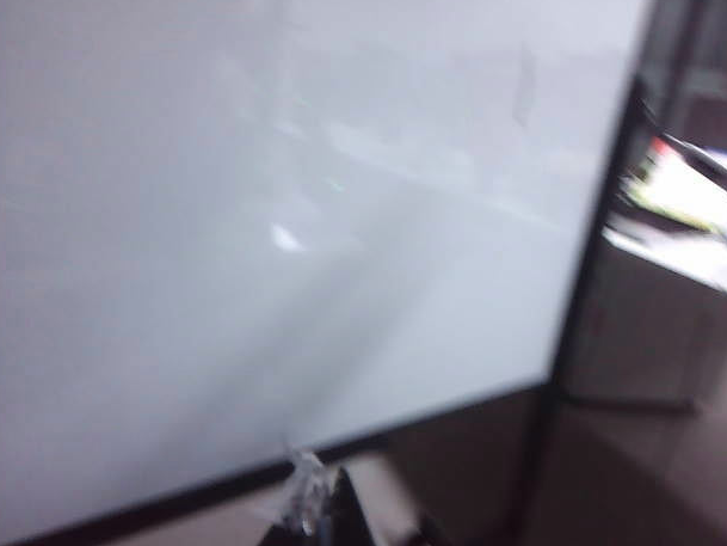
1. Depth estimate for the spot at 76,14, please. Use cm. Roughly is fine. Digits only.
41
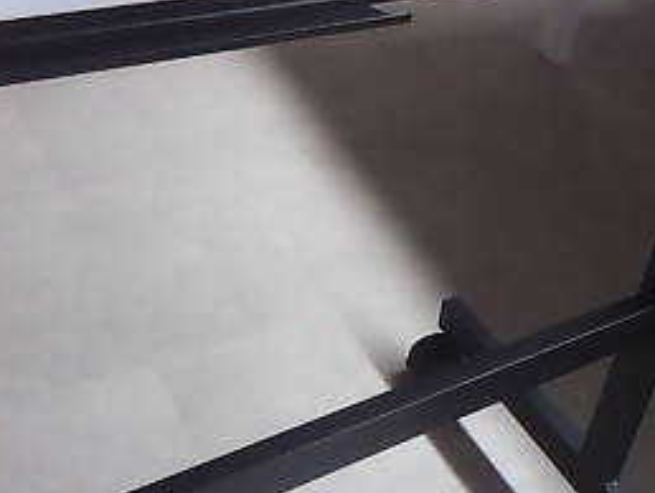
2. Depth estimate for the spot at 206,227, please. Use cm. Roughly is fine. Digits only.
151
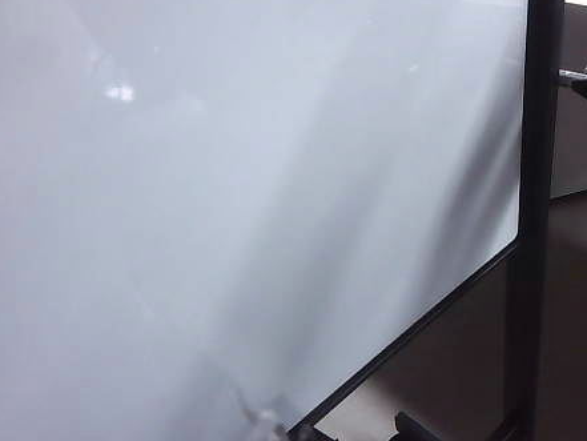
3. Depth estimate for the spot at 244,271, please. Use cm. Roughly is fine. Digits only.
41
